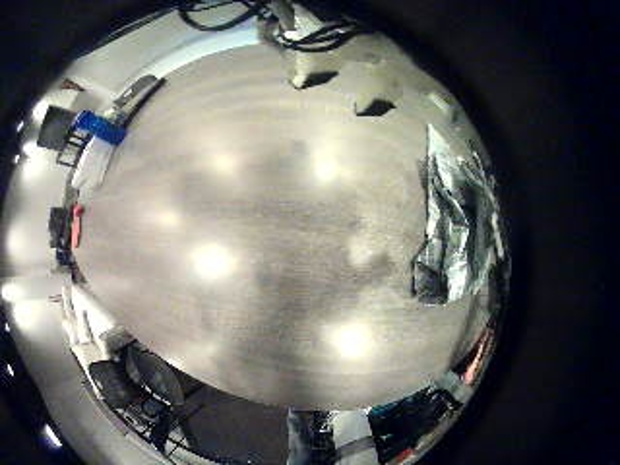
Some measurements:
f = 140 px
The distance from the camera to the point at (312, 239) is 170 mm.
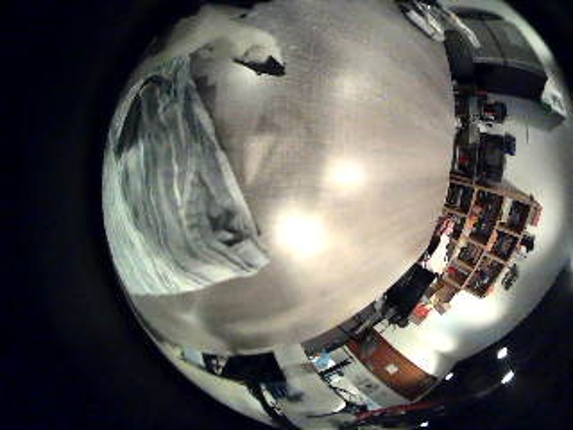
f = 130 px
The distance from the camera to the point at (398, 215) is 232 mm.
